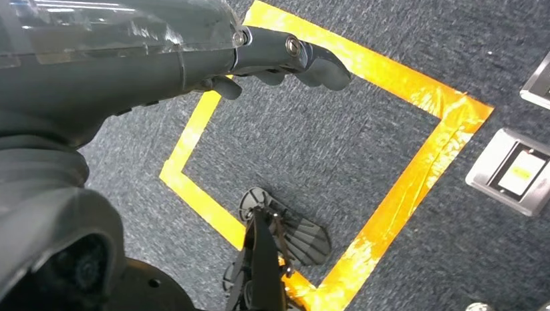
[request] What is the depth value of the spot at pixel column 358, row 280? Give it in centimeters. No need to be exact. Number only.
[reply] 81
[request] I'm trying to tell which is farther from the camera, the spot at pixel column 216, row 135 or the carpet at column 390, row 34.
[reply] spot at pixel column 216, row 135
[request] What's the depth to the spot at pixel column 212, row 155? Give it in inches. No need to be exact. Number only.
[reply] 40
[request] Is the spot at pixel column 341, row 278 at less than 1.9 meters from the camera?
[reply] yes
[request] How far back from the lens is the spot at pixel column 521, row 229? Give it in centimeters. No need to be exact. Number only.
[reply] 67
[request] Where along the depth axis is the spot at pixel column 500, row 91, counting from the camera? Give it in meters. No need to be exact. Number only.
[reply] 0.70
